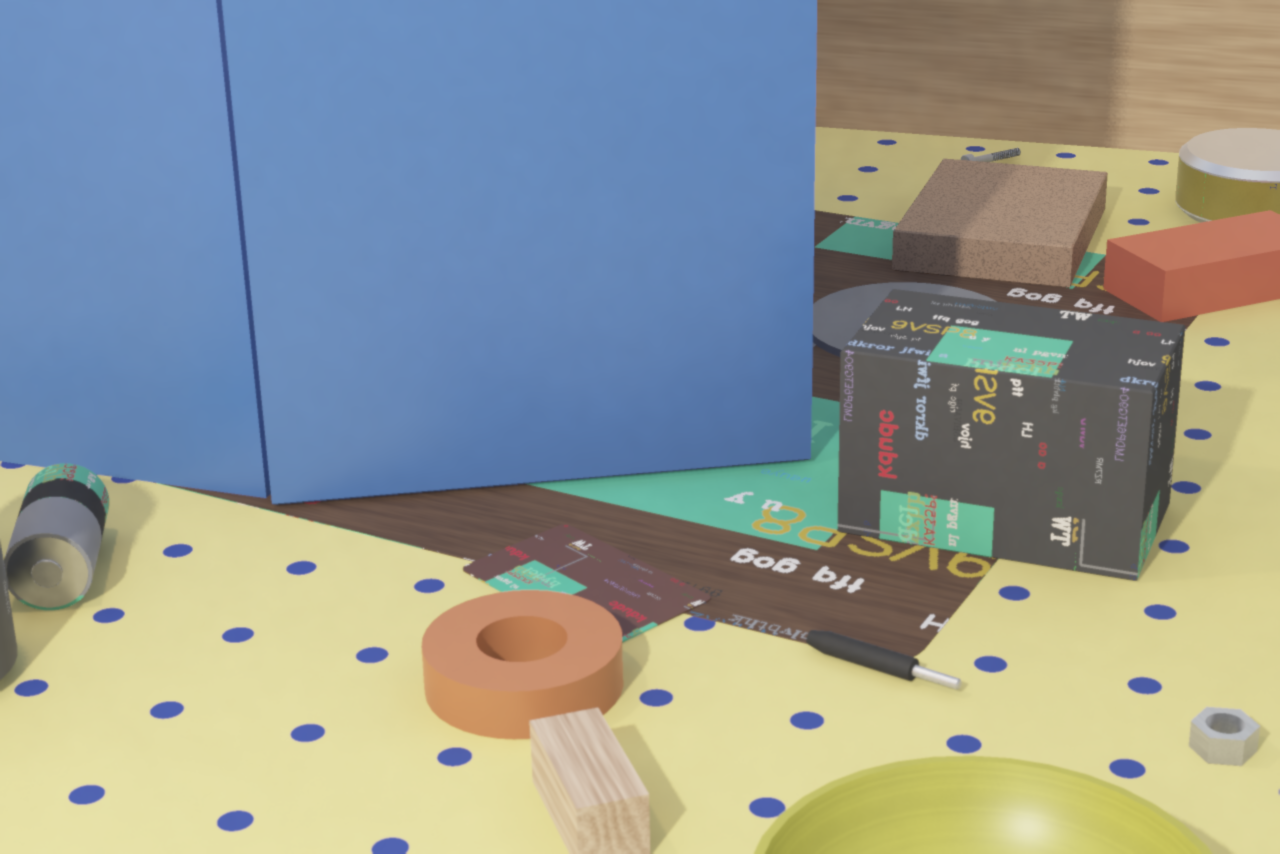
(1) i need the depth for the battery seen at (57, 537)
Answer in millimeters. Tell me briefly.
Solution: The depth is 825 mm.
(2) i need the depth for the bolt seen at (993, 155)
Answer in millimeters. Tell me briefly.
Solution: The depth is 1297 mm.
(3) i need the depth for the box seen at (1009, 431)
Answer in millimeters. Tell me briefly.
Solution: The depth is 835 mm.
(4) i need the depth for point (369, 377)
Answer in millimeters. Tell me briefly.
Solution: The depth is 892 mm.
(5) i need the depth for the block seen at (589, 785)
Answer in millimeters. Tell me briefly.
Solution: The depth is 683 mm.
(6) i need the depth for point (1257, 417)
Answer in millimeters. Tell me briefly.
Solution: The depth is 973 mm.
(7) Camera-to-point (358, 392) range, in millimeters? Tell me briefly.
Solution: Estimated at 894 mm.
